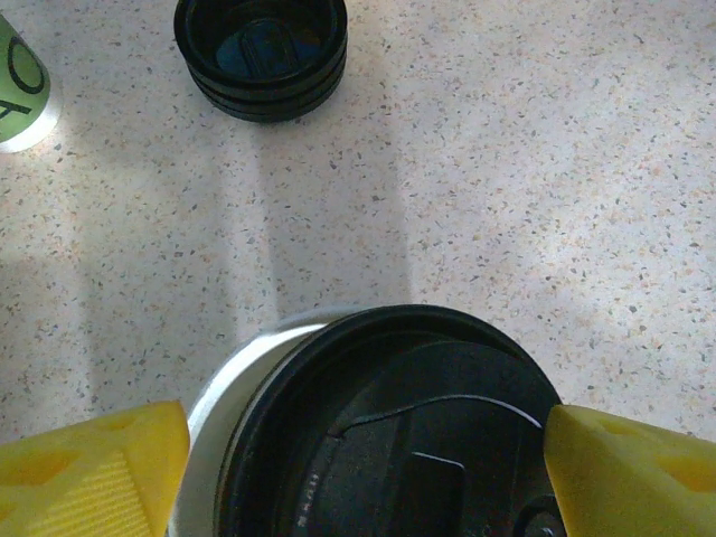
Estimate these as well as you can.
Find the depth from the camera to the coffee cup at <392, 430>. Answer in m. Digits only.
0.092
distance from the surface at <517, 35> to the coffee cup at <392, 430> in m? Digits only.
0.265
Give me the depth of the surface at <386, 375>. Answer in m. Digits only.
0.097
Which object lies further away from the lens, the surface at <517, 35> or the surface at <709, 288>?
surface at <517, 35>
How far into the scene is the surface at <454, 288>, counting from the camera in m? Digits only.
0.225
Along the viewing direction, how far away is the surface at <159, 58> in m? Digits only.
0.272
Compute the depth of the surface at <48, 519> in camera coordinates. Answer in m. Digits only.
0.055
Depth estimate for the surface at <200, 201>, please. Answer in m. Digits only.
0.244
